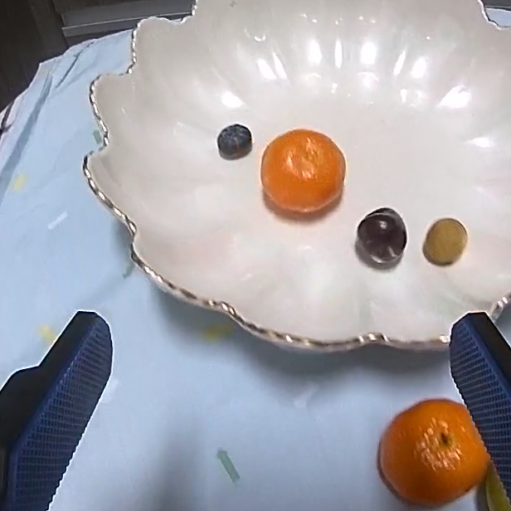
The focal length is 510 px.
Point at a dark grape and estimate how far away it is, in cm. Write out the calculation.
Location: (382, 236)
Endpoints: (381, 208), (381, 270)
Size in the image = 270 - 208 = 62 px
Actual size ~ 3.2 cm
Distance from the camera = focal length * actual size / size in the image = 510 * 3.2 / 62 = 26.3 cm
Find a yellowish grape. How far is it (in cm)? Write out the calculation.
Location: (445, 242)
Endpoints: (437, 265), (453, 218)
Size in the image = sqrt((453 - 437)**2 + (265 - 218)**2) = 50 px
Actual size ~ 2.6 cm
Distance from the camera = focal length * actual size / size in the image = 510 * 2.6 / 50 = 26.5 cm
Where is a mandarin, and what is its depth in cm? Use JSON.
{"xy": [304, 172], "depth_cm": 26.5}
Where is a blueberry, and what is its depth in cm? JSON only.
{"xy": [235, 140], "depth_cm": 30.6}
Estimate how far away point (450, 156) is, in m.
0.312
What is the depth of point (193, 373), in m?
0.230
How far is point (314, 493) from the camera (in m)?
0.192
